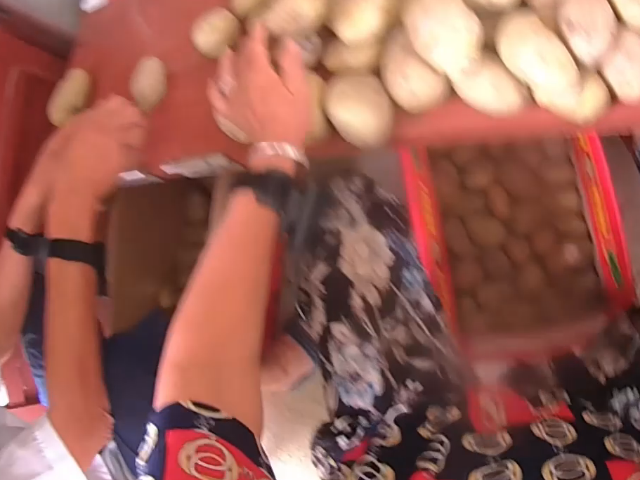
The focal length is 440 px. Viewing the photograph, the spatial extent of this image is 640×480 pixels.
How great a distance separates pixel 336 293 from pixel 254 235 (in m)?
0.17

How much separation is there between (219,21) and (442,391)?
0.50 metres

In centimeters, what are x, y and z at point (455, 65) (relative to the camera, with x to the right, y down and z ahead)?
(10.5, -14.0, 31.5)

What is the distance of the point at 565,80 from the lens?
0.918ft

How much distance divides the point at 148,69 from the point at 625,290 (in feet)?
2.24

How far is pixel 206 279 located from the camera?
317 mm

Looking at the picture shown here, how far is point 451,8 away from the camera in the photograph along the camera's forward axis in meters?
0.30

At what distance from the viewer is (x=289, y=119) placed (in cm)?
37.6

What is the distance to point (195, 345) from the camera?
0.29 meters

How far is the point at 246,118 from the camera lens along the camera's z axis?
1.319 ft

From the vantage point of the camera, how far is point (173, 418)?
25.1 centimetres

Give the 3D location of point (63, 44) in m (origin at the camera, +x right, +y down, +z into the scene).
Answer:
(-0.562, -0.373, 0.722)

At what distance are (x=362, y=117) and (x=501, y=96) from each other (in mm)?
124

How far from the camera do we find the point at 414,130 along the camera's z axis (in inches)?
15.55

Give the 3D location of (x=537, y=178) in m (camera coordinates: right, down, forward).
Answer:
(0.368, -0.103, 0.667)

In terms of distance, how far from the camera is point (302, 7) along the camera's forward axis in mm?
379
